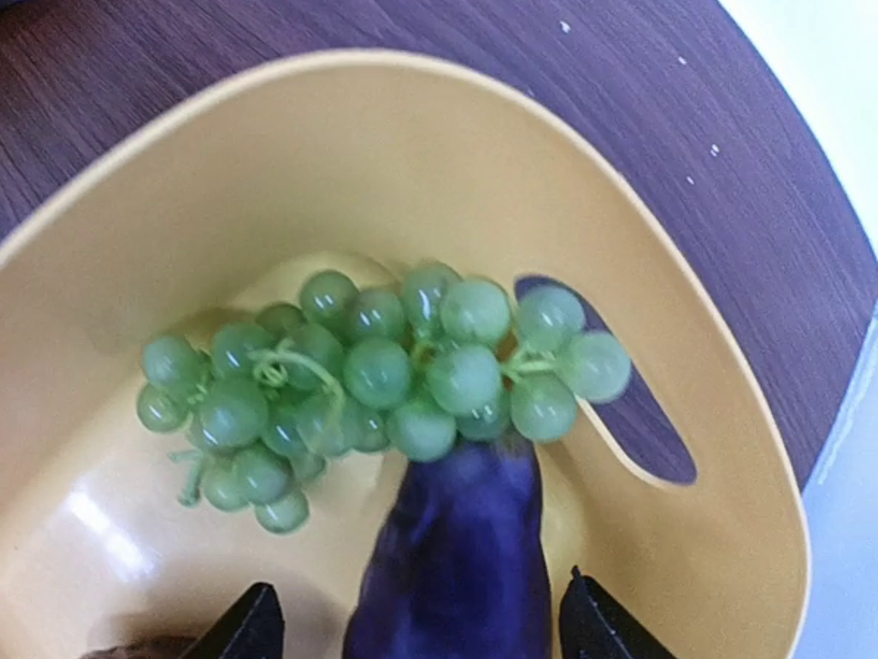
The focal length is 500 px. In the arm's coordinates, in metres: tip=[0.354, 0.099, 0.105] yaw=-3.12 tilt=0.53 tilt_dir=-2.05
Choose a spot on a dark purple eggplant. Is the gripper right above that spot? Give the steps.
Dark purple eggplant: at (452, 620)
Going straight down, the gripper lands at: (371, 526)
Error right in the image ≈ 0.017 m
Error up in the image ≈ -0.021 m
Image right, in the arm's axes = (cos(yaw), sin(yaw)) = (cos(-3.12), sin(-3.12)) = (-1.000, -0.022)
Image up, in the arm's axes = (-sin(yaw), cos(yaw)) = (0.022, -1.000)
Move = error right × image right + error up × image up = 0.017 × (-1.000, -0.022) + (-0.021) × (0.022, -1.000) = (-0.017, 0.021) m
Goal = tip + move = (0.354, 0.099) + (-0.017, 0.021) = (0.337, 0.120) m
Length of the move = √((-0.017)² + 0.021²) = 0.027 m
Lined up (within 0.02 m)? 0.027 ≥ 0.02, so no
